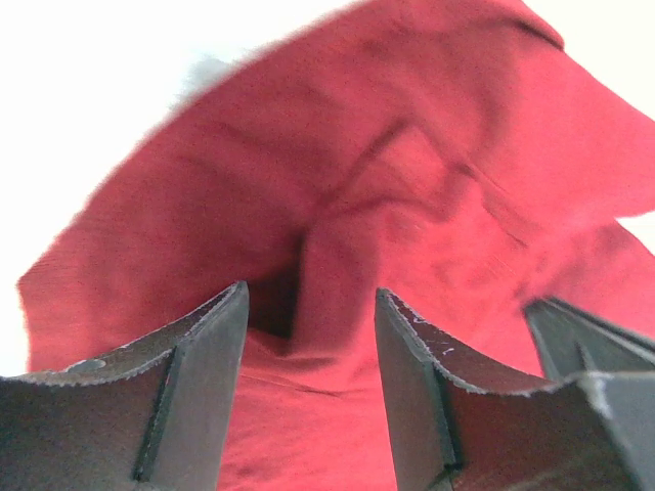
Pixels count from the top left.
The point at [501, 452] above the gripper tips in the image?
No.
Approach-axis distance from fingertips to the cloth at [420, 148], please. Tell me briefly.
7.2 centimeters or so.
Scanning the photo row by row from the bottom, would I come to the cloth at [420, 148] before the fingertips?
No.
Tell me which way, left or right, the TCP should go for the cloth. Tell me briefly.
Going by the photo, right.
